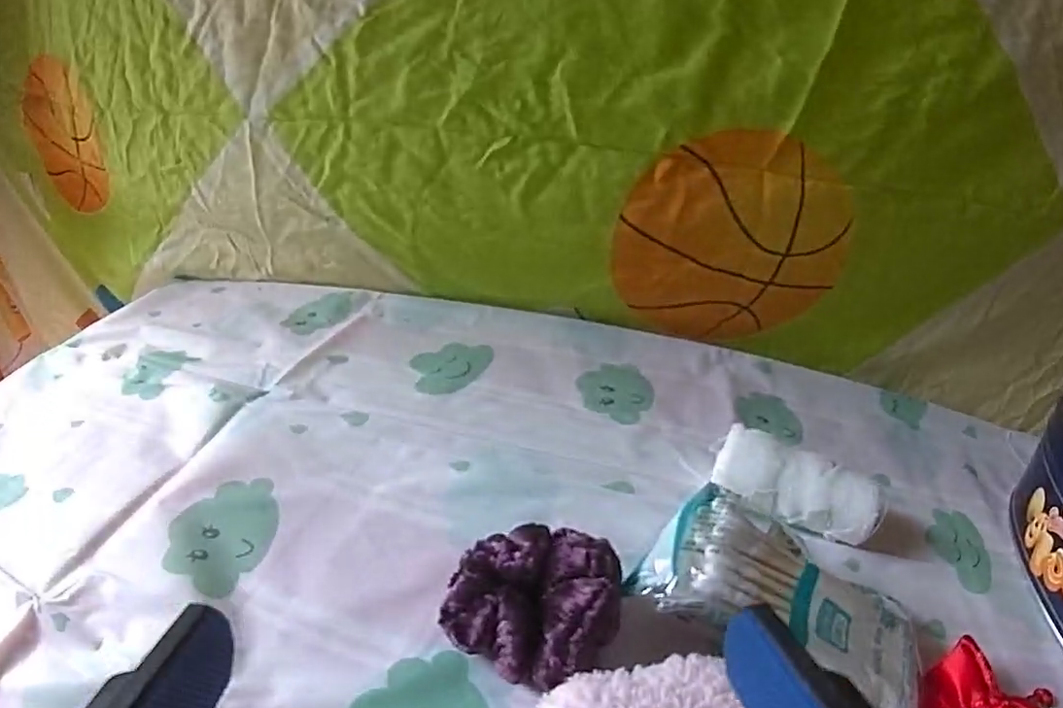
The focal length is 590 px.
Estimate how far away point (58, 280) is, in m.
0.53
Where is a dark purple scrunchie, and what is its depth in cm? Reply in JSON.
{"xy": [533, 598], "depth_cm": 17.4}
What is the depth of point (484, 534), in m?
0.23
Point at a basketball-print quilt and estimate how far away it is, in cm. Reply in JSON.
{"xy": [890, 81], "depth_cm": 22.3}
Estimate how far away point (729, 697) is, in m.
0.14
